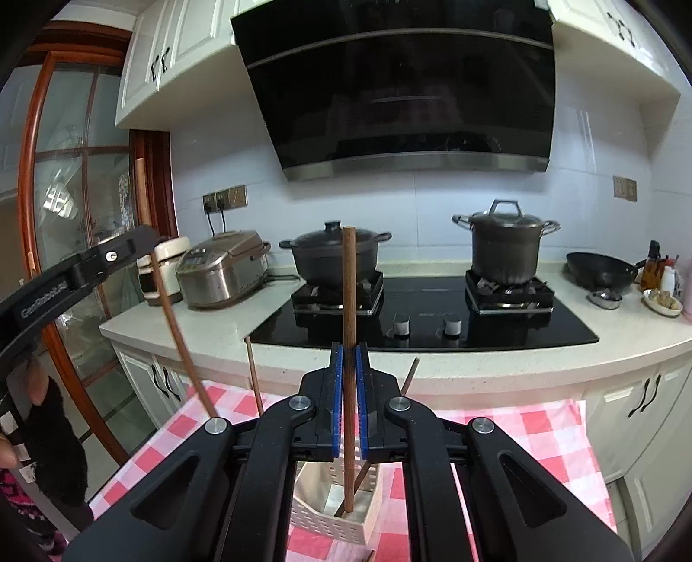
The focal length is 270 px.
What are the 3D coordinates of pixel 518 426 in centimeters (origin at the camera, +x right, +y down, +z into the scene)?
(29.7, 24.4, 34.8)

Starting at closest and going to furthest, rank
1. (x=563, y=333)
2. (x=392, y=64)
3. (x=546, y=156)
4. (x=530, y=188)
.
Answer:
(x=563, y=333)
(x=392, y=64)
(x=546, y=156)
(x=530, y=188)

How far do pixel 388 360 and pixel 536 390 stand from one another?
0.290 metres

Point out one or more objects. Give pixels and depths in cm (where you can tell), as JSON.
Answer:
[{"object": "black hob", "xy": [431, 319], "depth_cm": 57.9}, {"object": "white counter", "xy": [475, 362], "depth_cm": 41.2}, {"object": "wok", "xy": [601, 269]}, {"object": "pink checked cloth", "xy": [540, 433], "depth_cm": 31.5}]

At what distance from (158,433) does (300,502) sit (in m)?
0.419

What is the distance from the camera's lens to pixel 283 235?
3.408ft

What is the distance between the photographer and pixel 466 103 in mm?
564

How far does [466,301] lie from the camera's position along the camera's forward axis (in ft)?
2.121

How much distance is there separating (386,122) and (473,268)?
0.480 metres

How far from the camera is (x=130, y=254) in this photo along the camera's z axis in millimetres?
118

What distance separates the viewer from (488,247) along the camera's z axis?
563mm

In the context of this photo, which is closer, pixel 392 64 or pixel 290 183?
pixel 392 64

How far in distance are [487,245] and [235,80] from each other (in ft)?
3.306

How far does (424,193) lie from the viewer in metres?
0.859

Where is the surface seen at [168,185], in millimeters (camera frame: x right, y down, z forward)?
(-921, -517, 1077)

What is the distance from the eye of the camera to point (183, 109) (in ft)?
2.658

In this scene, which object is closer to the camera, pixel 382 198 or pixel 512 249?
pixel 512 249

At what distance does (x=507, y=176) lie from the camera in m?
0.759
